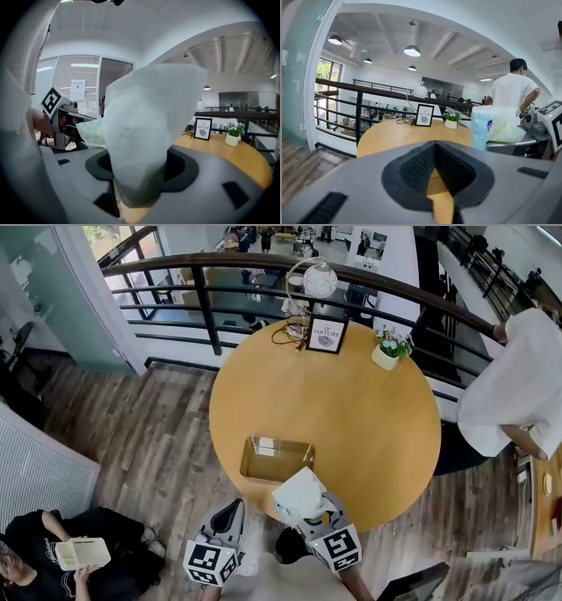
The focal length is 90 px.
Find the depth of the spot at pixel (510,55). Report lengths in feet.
3.6 ft
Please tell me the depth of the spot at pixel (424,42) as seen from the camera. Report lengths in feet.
12.3 ft
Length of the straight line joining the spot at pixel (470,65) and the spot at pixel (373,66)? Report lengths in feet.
20.6 ft
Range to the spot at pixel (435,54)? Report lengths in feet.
14.9 ft
